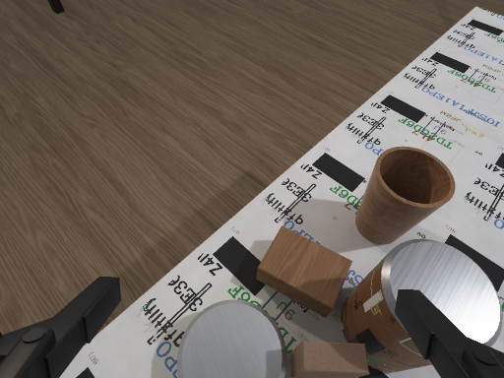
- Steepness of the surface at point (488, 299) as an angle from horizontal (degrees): 0
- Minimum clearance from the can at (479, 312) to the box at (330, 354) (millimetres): 9
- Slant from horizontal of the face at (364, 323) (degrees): 90
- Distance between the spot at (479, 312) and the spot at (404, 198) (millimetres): 156
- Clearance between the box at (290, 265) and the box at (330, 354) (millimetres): 30
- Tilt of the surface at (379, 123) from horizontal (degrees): 0
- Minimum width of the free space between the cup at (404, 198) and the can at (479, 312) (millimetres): 38
